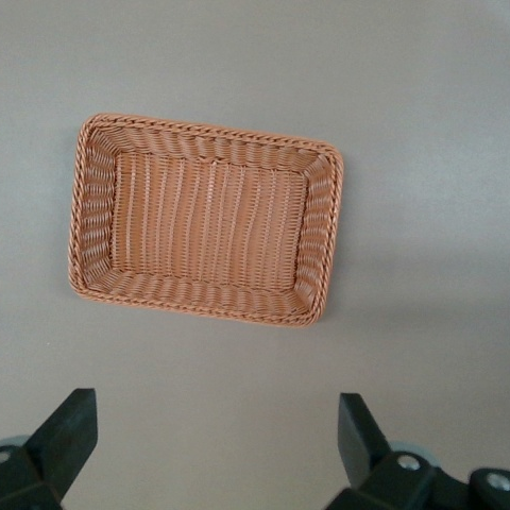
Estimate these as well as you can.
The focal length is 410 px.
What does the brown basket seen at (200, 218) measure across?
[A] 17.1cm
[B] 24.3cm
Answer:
B
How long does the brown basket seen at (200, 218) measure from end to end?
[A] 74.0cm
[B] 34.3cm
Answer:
B
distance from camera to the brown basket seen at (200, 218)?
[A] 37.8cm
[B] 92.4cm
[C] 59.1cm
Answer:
C
